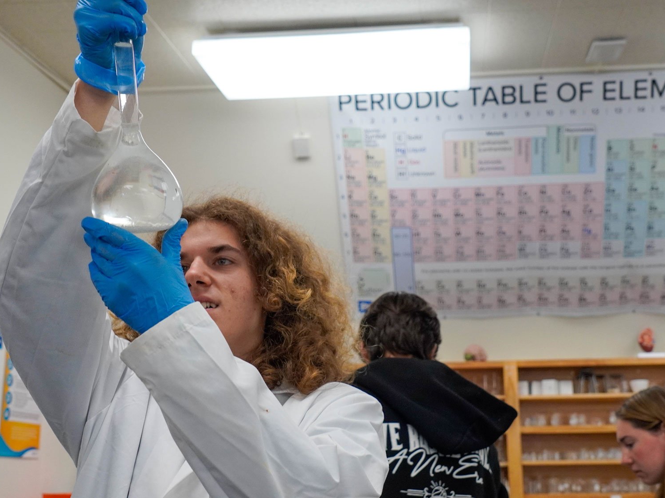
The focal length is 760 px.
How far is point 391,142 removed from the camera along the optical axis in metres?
4.03

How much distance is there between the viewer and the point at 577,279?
4.29m

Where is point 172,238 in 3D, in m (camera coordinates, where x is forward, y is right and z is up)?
(1.01, -0.21, 0.01)

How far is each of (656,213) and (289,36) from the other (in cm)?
221

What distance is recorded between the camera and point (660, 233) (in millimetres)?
4134

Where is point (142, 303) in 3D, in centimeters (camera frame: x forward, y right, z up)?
(92, -23, -7)

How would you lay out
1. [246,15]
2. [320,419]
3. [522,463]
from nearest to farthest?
[320,419] < [246,15] < [522,463]

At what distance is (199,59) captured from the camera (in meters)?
3.36

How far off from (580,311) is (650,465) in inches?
73.6

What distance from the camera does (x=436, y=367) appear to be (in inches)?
81.9

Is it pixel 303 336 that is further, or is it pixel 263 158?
pixel 263 158

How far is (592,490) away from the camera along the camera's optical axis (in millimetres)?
4150

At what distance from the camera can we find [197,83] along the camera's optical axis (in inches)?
161

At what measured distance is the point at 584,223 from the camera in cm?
414

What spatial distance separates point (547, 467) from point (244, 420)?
3701 millimetres

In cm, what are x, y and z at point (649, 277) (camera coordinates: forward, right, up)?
(425, 176, -16)

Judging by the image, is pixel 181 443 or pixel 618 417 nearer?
pixel 181 443

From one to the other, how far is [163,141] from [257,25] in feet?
3.53

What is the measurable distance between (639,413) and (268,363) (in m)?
1.73

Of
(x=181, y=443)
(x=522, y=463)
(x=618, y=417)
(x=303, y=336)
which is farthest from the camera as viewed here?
(x=522, y=463)

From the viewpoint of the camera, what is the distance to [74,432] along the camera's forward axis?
121cm

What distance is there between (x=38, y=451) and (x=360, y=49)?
7.83 ft

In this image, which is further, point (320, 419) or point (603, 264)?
point (603, 264)
